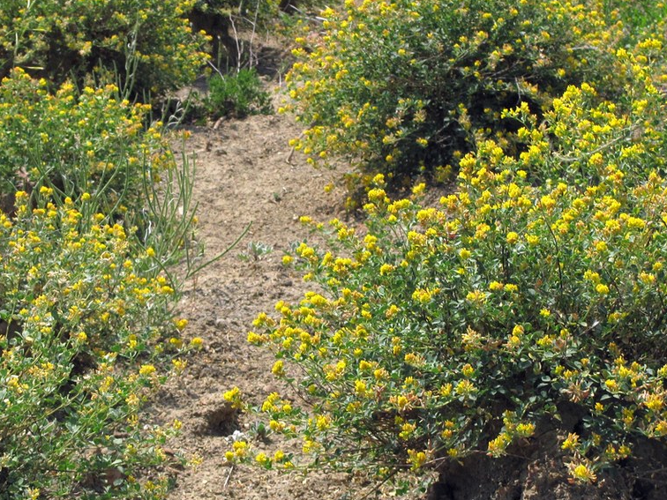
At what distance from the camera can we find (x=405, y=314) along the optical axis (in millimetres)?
2721

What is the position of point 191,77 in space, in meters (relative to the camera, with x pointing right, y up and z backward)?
(-0.81, 0.98, -5.86)

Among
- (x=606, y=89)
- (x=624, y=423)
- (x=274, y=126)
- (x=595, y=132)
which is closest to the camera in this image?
(x=624, y=423)

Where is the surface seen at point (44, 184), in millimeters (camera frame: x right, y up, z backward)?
(-1254, 283, -4445)

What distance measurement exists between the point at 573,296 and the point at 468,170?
0.69 metres

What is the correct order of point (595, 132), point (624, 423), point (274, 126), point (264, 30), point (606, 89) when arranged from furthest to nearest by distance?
point (264, 30) > point (274, 126) > point (606, 89) > point (595, 132) > point (624, 423)

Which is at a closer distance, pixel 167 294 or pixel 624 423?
pixel 624 423

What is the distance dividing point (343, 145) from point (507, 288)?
2.27 metres

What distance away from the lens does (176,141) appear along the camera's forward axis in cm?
568

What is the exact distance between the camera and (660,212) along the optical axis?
2.67 metres

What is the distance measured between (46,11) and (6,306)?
2986mm

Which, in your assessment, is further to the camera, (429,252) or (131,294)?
(131,294)

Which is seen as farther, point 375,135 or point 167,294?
point 375,135

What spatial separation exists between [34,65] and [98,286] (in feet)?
9.03

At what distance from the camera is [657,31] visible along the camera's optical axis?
521 cm

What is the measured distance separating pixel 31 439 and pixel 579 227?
1541 mm

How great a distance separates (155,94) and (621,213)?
12.9ft

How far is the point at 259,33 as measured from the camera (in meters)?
7.04

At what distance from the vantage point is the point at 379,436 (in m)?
2.71

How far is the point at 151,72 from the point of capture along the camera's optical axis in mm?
5833

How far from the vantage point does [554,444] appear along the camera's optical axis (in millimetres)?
2562

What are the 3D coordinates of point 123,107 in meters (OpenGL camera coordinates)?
(-0.94, 0.64, -4.60)

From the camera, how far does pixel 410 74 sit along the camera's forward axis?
15.2 feet
